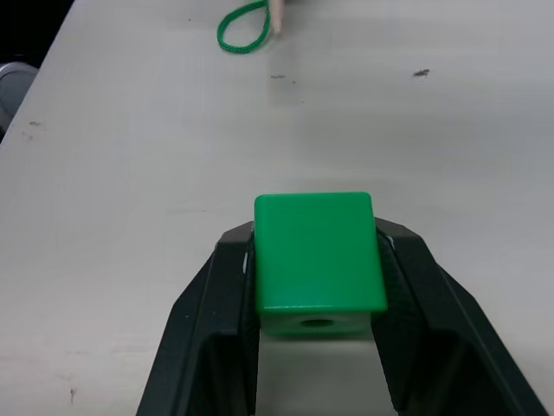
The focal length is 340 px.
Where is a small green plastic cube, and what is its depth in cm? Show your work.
Position in the image: (318, 258)
Endpoints: (256, 255), (378, 251)
Size in pixels = sqrt((378 - 256)^2 + (255 - 251)^2) = 122 px
Actual size: about 2.7 cm
Depth = focal length * actual size / size in pixels = 340 * 2.7 / 122 = 7.5 cm
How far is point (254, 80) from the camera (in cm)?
14.7
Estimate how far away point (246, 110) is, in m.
0.14
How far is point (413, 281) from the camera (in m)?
0.07
